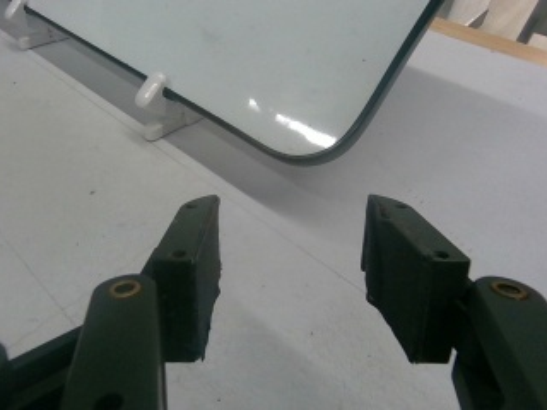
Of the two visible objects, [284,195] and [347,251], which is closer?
[347,251]

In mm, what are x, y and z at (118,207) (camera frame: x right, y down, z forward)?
(-80, 1, 188)

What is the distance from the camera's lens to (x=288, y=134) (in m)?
0.177

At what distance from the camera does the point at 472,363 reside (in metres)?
0.069

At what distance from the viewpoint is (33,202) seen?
0.611 feet

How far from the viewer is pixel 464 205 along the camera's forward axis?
20.7 centimetres

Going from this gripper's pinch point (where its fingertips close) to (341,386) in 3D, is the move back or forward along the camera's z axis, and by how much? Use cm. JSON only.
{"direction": "forward", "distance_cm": 2.5}

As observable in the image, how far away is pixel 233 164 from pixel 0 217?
122 mm

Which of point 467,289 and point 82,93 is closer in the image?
point 467,289

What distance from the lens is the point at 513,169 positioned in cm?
23.2

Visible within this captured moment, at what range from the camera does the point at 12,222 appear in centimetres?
17.6

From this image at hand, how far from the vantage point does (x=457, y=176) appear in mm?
224

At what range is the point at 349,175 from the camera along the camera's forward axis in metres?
0.218

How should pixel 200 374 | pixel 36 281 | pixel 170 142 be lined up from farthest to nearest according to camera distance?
pixel 170 142
pixel 36 281
pixel 200 374

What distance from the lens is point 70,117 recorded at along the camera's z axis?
236mm

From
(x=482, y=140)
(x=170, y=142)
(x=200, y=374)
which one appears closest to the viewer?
(x=200, y=374)

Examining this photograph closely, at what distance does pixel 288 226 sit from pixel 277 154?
37 millimetres

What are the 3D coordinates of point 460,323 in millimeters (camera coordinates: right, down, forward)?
(36, 23, 74)

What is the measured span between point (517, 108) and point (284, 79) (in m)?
0.201

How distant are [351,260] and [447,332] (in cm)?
10.1

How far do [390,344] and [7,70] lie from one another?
31.4cm

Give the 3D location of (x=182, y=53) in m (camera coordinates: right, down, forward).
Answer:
(-0.052, -0.086, 0.209)

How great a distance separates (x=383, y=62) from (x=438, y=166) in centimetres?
9.1

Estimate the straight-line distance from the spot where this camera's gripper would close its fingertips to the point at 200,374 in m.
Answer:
0.069

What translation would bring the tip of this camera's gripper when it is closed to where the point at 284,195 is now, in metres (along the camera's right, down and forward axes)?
(0.001, -0.012, 0.090)

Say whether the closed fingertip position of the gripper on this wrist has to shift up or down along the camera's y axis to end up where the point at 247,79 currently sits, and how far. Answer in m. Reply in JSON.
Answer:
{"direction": "up", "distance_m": 0.071}

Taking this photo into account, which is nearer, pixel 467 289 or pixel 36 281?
pixel 467 289
